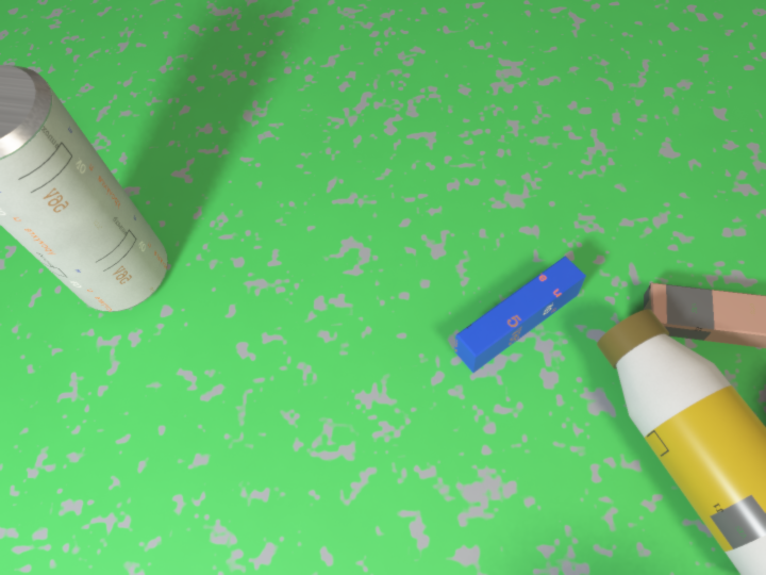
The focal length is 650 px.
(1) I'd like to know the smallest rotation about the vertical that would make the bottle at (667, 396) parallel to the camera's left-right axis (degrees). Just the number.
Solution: 64
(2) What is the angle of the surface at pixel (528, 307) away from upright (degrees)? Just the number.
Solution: 89
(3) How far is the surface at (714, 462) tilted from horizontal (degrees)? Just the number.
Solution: 35
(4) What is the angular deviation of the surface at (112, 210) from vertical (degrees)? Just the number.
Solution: 0
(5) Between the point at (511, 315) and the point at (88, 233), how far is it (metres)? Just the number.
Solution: 0.202
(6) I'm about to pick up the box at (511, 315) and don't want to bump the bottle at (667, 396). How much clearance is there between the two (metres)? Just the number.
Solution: 0.029
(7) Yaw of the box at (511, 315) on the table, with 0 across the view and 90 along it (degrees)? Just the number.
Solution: 36
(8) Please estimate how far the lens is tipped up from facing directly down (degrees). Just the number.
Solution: 28
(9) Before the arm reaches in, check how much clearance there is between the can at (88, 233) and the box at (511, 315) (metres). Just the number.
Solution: 0.167
